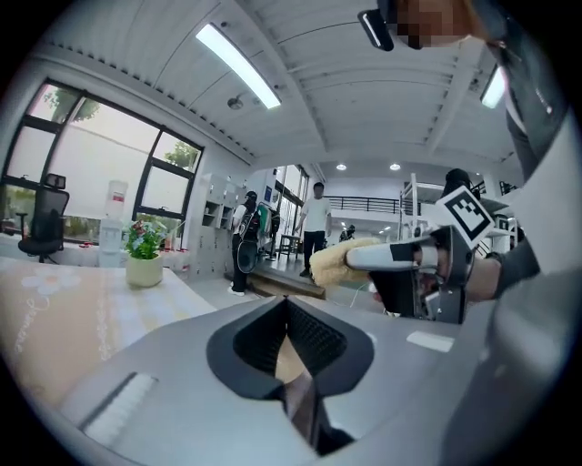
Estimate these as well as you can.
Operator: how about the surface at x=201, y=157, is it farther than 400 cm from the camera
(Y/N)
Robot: N
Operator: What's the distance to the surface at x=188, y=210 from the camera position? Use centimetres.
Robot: Depth: 227.3 cm.
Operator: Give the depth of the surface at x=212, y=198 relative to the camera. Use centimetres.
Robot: Close to 209.4 cm.
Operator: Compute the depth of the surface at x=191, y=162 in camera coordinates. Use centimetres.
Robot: Looks like 223.1 cm.
